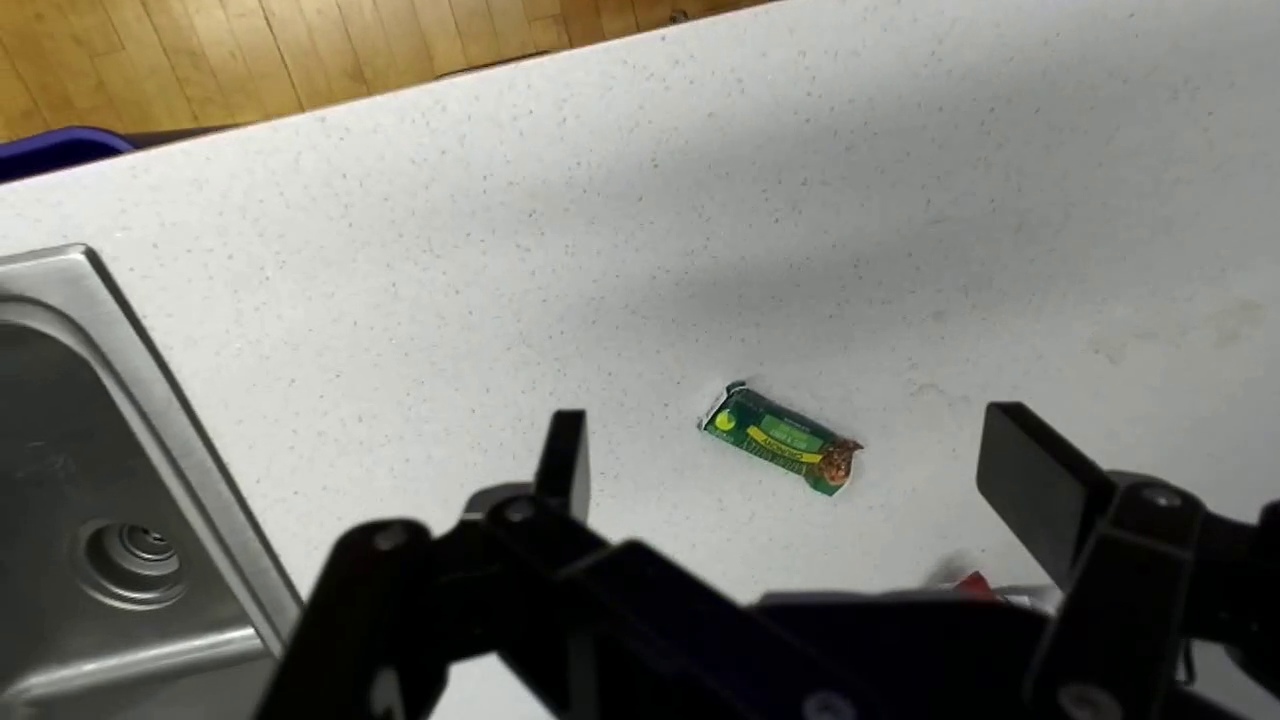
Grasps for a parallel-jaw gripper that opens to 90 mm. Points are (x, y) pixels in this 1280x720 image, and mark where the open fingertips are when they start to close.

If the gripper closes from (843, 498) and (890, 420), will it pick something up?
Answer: No

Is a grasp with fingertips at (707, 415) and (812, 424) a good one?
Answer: No

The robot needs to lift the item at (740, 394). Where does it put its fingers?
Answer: [[735, 462], [786, 375]]

